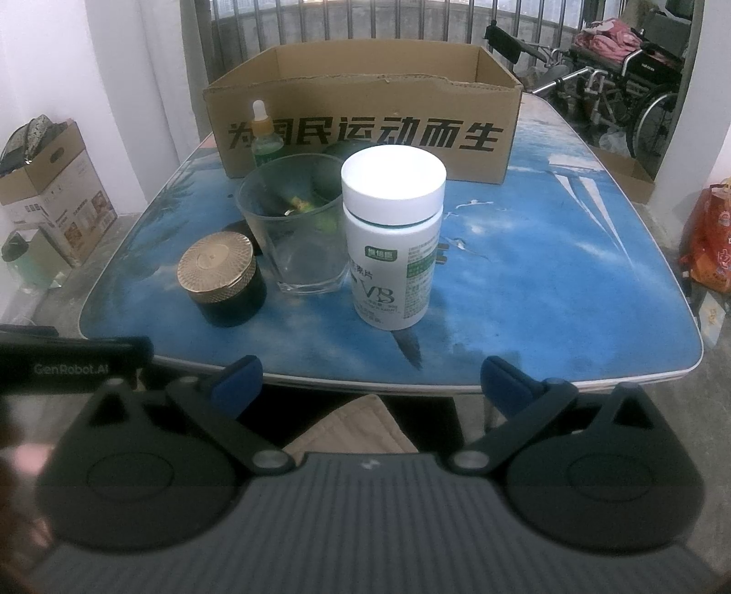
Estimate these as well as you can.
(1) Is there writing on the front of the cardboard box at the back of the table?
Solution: Yes, there are large dark Chinese characters on the front of the box.
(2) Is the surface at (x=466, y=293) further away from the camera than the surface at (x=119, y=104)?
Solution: Nope
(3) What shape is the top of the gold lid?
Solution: Round
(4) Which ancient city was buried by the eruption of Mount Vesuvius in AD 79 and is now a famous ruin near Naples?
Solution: Pompeii
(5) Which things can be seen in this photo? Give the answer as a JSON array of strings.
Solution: ["white bottle", "clear glass", "dark jar with gold lid", "dropper bottle", "cardboard boxes", "blue table", "wheelchair", "metal bars", "robot gripper"]
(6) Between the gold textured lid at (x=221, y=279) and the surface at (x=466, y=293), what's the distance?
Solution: 7.2 inches
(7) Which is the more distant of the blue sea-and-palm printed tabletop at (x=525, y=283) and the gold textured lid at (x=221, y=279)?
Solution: The blue sea-and-palm printed tabletop
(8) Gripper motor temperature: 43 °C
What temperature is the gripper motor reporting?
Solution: The gripper motor is reporting 43 °C.
